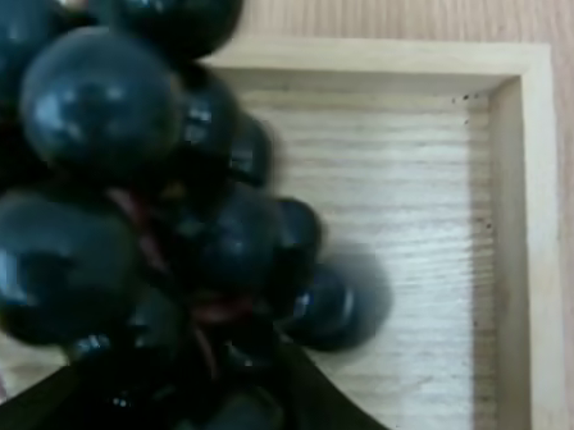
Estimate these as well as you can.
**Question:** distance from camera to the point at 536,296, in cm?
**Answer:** The point at 536,296 sits about 11.9 cm away.

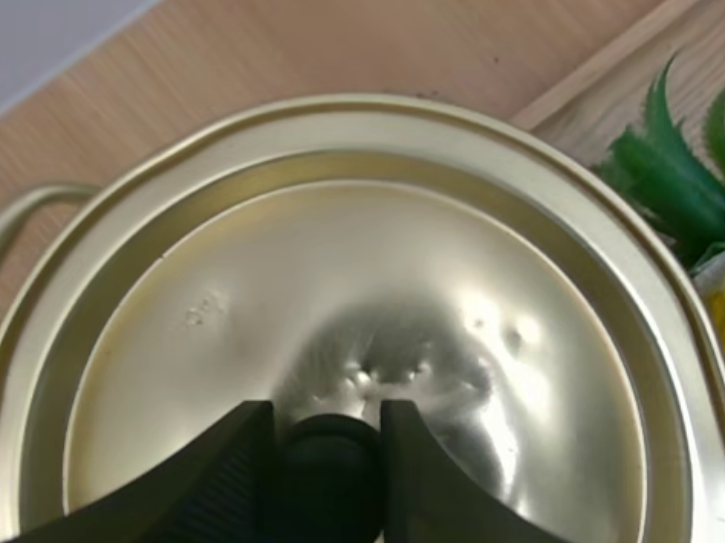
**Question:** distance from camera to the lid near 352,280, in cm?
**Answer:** The lid near 352,280 sits about 15.2 cm away.

